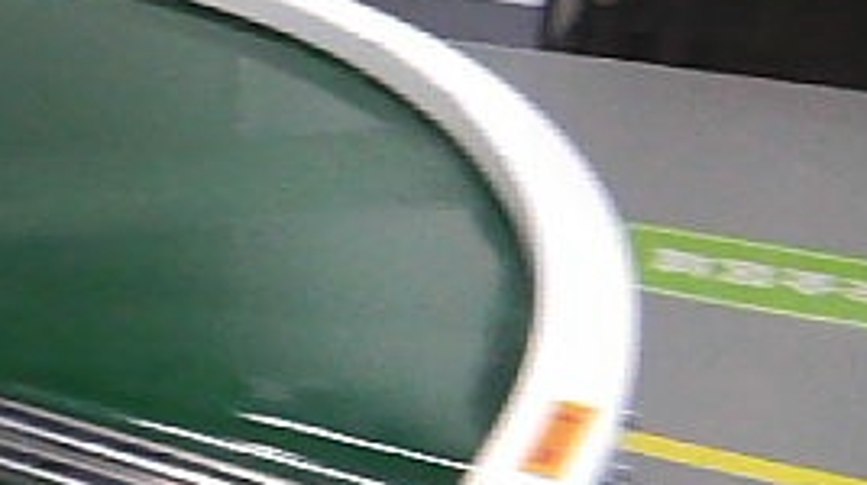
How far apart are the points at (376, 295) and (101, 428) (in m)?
0.240
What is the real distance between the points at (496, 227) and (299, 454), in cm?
34.4
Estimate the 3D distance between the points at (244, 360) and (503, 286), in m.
0.220
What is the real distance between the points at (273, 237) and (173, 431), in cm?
27.5
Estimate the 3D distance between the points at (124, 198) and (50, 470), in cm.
38.5
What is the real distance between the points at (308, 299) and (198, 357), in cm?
11.0
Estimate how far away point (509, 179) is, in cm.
129.4
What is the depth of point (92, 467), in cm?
93.4
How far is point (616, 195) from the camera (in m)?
1.177
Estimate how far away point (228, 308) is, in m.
1.100
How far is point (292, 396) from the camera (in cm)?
100.6
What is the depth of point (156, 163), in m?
1.333
